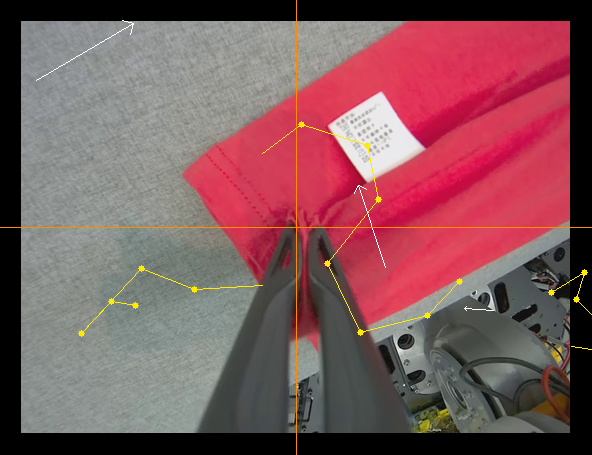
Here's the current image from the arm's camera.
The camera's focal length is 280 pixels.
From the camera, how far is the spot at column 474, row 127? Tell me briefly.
13.3 centimeters, roughly.
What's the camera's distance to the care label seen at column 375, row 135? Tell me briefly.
12.8 centimeters.
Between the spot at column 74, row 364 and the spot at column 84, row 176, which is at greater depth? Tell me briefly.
The spot at column 74, row 364 is deeper.
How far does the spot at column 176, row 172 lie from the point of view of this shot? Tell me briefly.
It's roughly 12.3 centimeters from the lens.
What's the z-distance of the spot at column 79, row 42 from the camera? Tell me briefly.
About 10.4 centimeters from the camera.
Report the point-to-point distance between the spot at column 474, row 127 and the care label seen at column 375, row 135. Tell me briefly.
Somewhere around 5.1 centimeters.
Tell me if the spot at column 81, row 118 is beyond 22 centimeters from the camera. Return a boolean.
false
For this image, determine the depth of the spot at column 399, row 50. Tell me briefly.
Maybe 12.7 centimeters.
